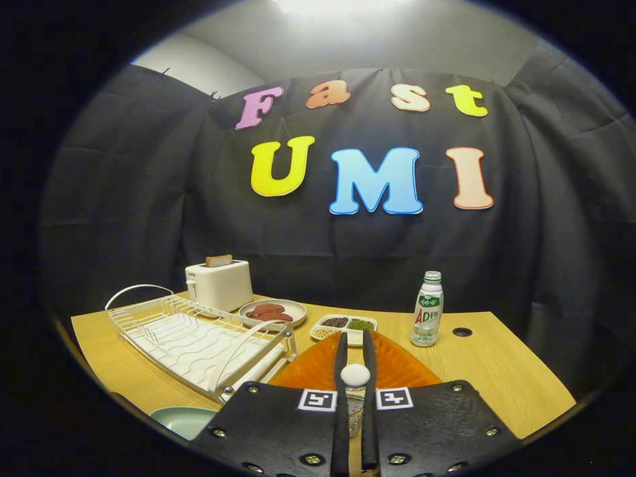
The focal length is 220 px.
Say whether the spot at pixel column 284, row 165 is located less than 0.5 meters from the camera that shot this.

No.

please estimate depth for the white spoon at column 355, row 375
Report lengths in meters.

0.073 meters.

